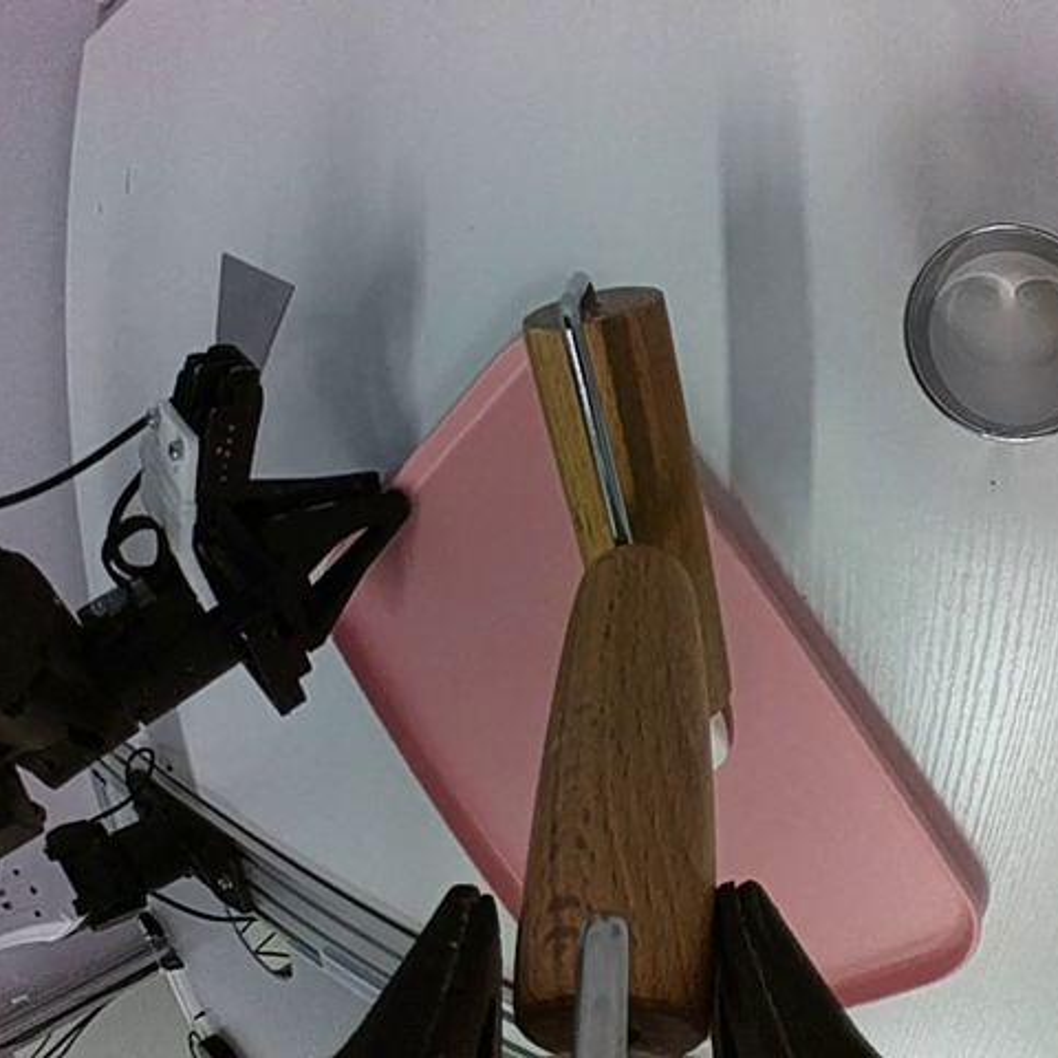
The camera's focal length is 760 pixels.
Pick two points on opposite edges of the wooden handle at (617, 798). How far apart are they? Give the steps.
Physical size ~ 2.4 cm
Edges: (537, 797), (709, 801)
Size in pixels = sqrt((709 - 537)**2 + (801 - 797)**2) = 172 px
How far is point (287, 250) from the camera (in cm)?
37.7
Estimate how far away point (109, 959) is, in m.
0.657
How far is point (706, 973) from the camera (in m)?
0.077
